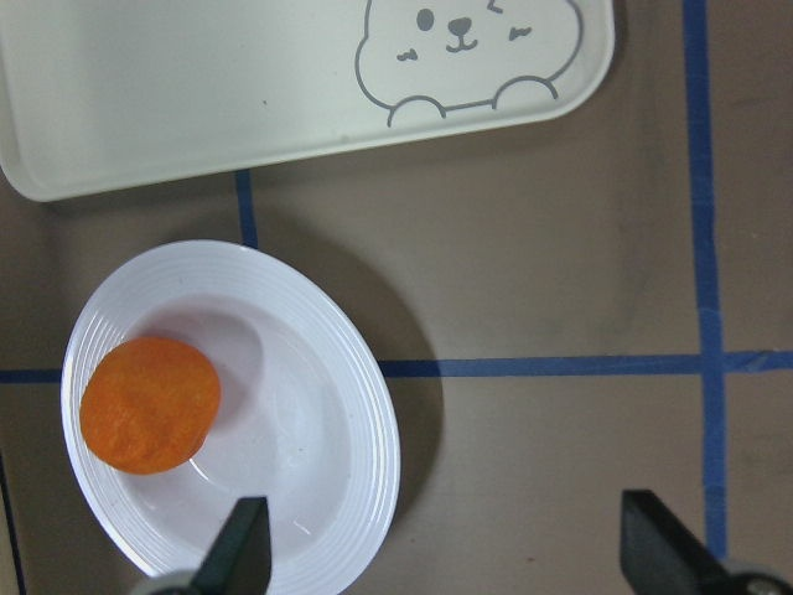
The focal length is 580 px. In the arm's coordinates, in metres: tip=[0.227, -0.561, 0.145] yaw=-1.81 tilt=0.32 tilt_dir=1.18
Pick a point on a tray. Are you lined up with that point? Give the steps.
Tray: pixel (125, 93)
Going straight down, the gripper lands at: (514, 384)
Gap right in the image ≈ -0.229 m
Gap up in the image ≈ 0.175 m
Image right, in the arm's axes = (cos(yaw), sin(yaw)) = (cos(-1.81), sin(-1.81)) = (-0.237, -0.972)
Image up, in the arm's axes = (-sin(yaw), cos(yaw)) = (0.972, -0.237)
Move = gap right × image right + gap up × image up = -0.229 × (-0.237, -0.972) + 0.175 × (0.972, -0.237) = (0.224, 0.181) m
New position = tip + move = (0.227, -0.561) + (0.224, 0.181) = (0.451, -0.380) m
Length of the move = √(0.224² + 0.181²) = 0.288 m
Lined up (within 0.02 m)? 0.288 ≥ 0.02, so no
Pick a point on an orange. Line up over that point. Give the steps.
Orange: pixel (150, 403)
Going straight down, the gripper lands at: (514, 384)
Gap right in the image ≈ -0.181 m
Gap up in the image ≈ -0.003 m
Image right, in the arm's axes = (cos(yaw), sin(yaw)) = (cos(-1.81), sin(-1.81)) = (-0.237, -0.972)
Image up, in the arm's axes = (-sin(yaw), cos(yaw)) = (0.972, -0.237)
Move = gap right × image right + gap up × image up = -0.181 × (-0.237, -0.972) + (-0.003) × (0.972, -0.237) = (0.040, 0.177) m
New position = tip + move = (0.227, -0.561) + (0.040, 0.177) = (0.267, -0.384) m
Length of the move = √(0.040² + 0.177²) = 0.181 m
Lined up to begin with (within 0.02 m)? 0.181 ≥ 0.02, so no
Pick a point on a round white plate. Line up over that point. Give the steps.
Round white plate: pixel (304, 436)
Going straight down, the gripper lands at: (514, 384)
Gap right in the image ≈ -0.125 m
Gap up in the image ≈ -0.036 m
Image right, in the arm's axes = (cos(yaw), sin(yaw)) = (cos(-1.81), sin(-1.81)) = (-0.237, -0.972)
Image up, in the arm's axes = (-sin(yaw), cos(yaw)) = (0.972, -0.237)
Move = gap right × image right + gap up × image up = -0.125 × (-0.237, -0.972) + (-0.036) × (0.972, -0.237) = (-0.005, 0.130) m
New position = tip + move = (0.227, -0.561) + (-0.005, 0.130) = (0.222, -0.431) m
Length of the move = √((-0.005)² + 0.130²) = 0.130 m
Lined up to begin with (within 0.02 m)? 0.130 ≥ 0.02, so no
